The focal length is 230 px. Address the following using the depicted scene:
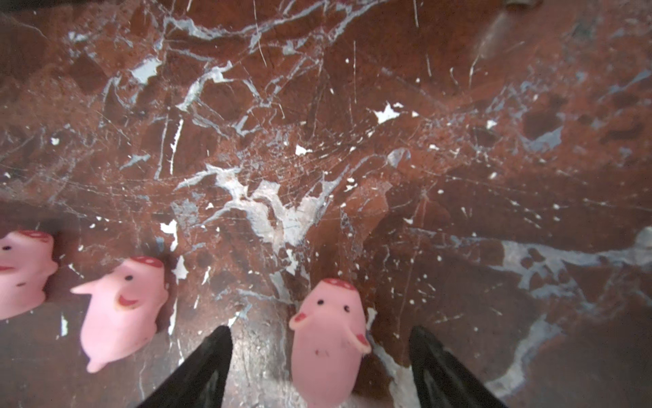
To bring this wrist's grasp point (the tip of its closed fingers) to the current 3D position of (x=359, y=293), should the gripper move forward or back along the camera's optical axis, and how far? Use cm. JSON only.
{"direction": "forward", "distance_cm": 2.3}

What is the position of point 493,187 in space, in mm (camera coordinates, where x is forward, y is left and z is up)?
(113, -87, 8)

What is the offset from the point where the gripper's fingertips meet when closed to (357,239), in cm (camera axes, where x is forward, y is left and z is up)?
(2.6, -2.2, 3.4)

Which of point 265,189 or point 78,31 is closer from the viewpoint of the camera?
point 265,189

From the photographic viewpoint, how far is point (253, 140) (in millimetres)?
135

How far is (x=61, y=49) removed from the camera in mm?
164

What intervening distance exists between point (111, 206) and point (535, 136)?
0.241m

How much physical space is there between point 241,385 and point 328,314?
2.69 inches

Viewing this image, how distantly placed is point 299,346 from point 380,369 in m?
0.045

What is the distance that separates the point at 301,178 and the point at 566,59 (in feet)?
0.474

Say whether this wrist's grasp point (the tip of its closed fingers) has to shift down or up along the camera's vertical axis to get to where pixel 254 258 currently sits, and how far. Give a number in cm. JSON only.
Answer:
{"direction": "up", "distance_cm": 2.3}

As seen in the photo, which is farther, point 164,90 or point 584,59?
point 164,90

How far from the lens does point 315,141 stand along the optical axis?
0.129 metres

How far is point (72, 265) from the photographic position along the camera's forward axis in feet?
0.475

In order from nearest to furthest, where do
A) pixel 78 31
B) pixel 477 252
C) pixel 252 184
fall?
pixel 477 252 < pixel 252 184 < pixel 78 31

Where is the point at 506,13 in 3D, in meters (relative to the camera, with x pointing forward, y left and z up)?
(0.121, -0.100, 0.095)

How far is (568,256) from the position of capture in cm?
10.6

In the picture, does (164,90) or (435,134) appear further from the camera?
(164,90)

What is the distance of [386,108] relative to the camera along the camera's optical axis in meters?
0.125

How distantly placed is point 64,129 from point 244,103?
130mm

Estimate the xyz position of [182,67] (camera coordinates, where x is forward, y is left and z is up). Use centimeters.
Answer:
(14.7, 8.6, 8.3)

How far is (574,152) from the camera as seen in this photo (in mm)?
110

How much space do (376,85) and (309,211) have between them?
0.248ft

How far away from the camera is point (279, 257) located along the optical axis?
4.94 inches

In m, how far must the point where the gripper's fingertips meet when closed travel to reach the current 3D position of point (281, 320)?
0.033

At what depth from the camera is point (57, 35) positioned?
0.546 ft

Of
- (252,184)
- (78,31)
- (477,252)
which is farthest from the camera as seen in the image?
(78,31)
